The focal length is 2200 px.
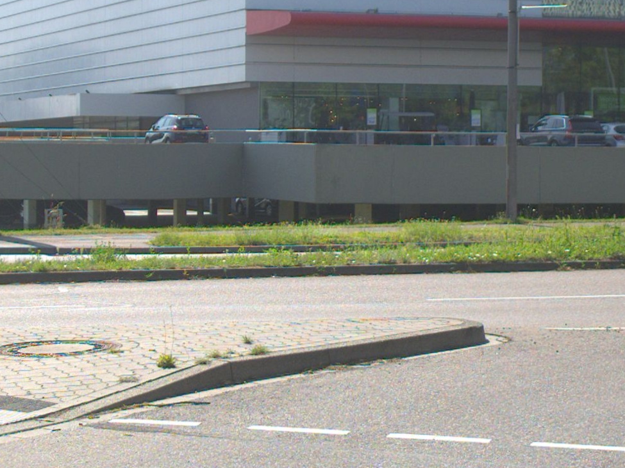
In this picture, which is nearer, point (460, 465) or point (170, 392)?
point (460, 465)

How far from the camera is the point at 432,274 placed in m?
22.5

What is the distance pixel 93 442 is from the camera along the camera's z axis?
411 inches

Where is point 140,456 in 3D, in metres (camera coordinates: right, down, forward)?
(-0.79, 1.02, 10.09)

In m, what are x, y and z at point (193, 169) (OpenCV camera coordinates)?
(-2.77, -1.49, 50.93)

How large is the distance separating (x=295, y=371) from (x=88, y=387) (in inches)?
58.4

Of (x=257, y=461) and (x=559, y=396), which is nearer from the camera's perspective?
(x=257, y=461)

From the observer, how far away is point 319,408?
11.8 metres

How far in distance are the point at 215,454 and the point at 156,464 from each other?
339 mm

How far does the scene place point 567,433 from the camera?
35.9 feet

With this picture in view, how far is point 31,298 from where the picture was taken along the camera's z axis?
62.7ft

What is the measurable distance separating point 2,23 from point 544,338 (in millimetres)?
27221

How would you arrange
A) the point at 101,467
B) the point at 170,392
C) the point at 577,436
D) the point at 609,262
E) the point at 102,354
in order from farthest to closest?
1. the point at 609,262
2. the point at 102,354
3. the point at 170,392
4. the point at 577,436
5. the point at 101,467

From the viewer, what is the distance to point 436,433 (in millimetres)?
10948

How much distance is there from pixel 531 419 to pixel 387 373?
5.59 ft

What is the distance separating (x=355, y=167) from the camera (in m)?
47.7

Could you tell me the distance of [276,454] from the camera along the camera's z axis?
1011cm

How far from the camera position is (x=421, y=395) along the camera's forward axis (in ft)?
39.9

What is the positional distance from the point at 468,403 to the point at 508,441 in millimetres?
1349

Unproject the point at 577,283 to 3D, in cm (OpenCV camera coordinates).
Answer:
(256, 47, 2130)

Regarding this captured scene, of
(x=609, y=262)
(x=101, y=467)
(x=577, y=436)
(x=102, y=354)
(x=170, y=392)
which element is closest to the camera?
(x=101, y=467)

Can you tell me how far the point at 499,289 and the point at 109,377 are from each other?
341 inches
